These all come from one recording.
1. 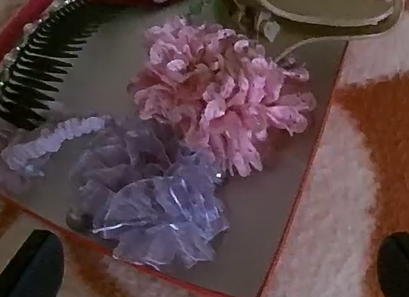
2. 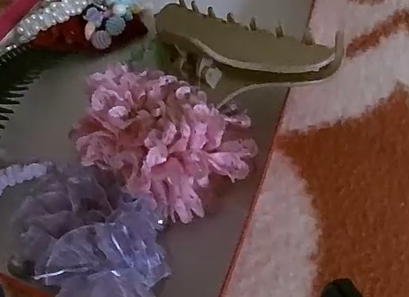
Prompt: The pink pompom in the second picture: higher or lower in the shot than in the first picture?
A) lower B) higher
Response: A

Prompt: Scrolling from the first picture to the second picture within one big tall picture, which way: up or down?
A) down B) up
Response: B

